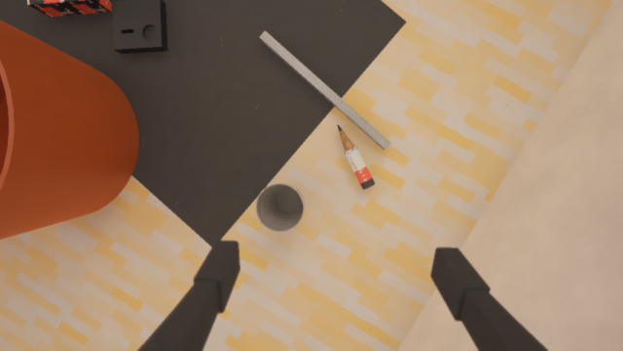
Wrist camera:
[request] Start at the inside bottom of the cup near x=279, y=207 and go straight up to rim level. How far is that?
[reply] about 0.08 m
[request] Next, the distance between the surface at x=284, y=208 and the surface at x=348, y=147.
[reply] about 0.12 m
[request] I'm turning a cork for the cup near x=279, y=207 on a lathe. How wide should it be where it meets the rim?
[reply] about 0.05 m
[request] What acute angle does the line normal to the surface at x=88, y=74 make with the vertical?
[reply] about 85°
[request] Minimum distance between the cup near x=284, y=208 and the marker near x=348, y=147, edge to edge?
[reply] about 0.08 m
